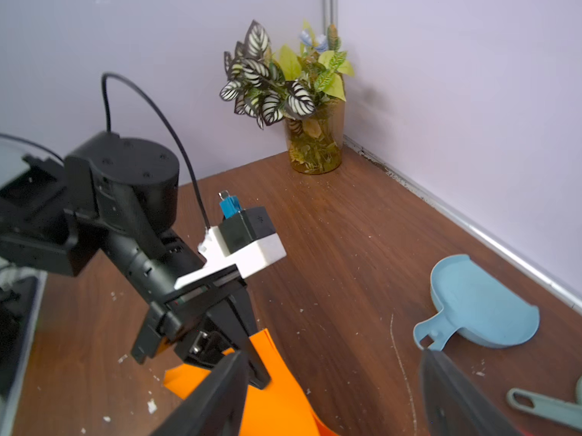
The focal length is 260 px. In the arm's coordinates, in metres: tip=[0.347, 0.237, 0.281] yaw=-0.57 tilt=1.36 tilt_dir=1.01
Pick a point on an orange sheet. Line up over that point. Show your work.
Orange sheet: pixel (275, 390)
Where the gripper would land: below the picture
Error right in the picture ≈ -0.050 m
Error up in the picture ≈ 0.048 m
Picture right, in the arm's axes = (cos(yaw), sin(yaw)) = (cos(-0.57), sin(-0.57)) = (0.842, -0.540)
Picture up, in the arm's axes = (-sin(yaw), cos(yaw)) = (0.540, 0.842)
Move = error right × picture right + error up × picture up = -0.050 × (0.842, -0.540) + 0.048 × (0.540, 0.842) = (-0.016, 0.067) m
Goal = tip + move = (0.347, 0.237) + (-0.016, 0.067) = (0.331, 0.304) m
Distance to move = √((-0.016)² + 0.067²) = 0.069 m
Lined up before moving (within 0.02 m)? 0.069 ≥ 0.02, so no
